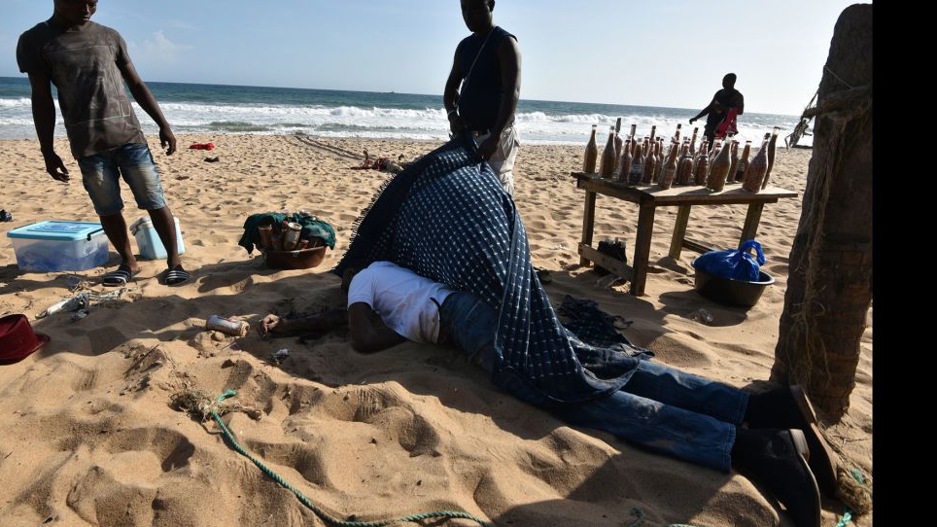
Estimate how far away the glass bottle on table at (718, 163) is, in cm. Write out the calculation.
Endpoints: (726, 141), (713, 192)
Real size ≈ 35.6 cm
Size in pixels = √((726 - 713)² + (192 - 141)²) = 53 px
Focal length ≈ 530 px
Depth = focal length · real size / size in pixels = 530 · 35.6 / 53 = 356.0 cm
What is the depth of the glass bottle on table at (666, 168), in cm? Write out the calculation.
Endpoints: (674, 141), (663, 189)
Real size ≈ 34.0 cm
Size in pixels = √((674 - 663)² + (189 - 141)²) = 49 px
Depth = focal length · real size / size in pixels = 530 · 34.0 / 49 = 367.8 cm
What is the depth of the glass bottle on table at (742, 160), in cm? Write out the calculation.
Endpoints: (750, 140), (736, 180)
Real size ≈ 32.2 cm
Size in pixels = √((750 - 736)² + (180 - 140)²) = 42 px
Depth = focal length · real size / size in pixels = 530 · 32.2 / 42 = 406.3 cm
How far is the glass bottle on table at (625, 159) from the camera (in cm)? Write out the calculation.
Endpoints: (628, 140), (621, 182)
Real size ≈ 30.9 cm
Size in pixels = √((628 - 621)² + (182 - 140)²) = 43 px
Depth = focal length · real size / size in pixels = 530 · 30.9 / 43 = 380.9 cm
